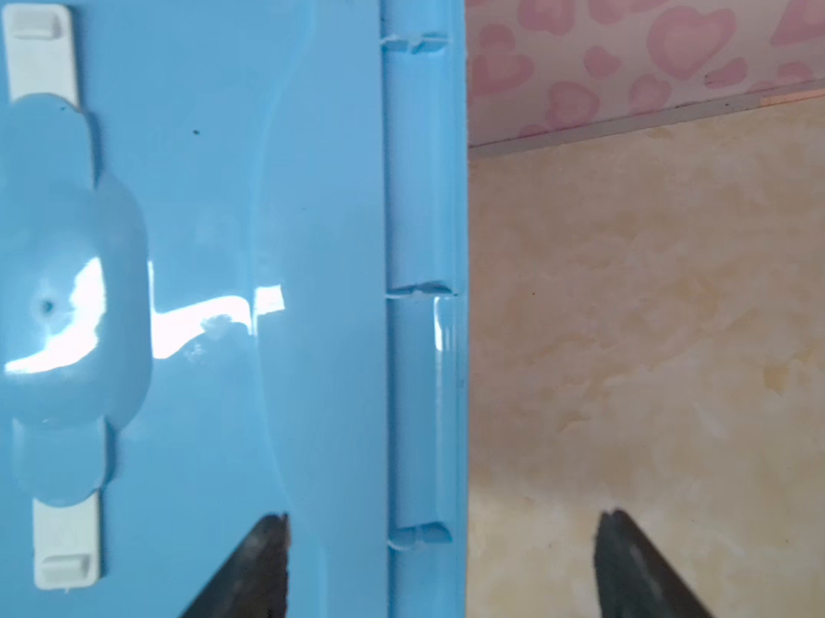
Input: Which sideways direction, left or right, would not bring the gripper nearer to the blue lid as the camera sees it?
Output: right
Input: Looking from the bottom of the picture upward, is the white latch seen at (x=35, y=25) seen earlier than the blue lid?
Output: no
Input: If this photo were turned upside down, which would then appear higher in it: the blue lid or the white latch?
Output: the blue lid
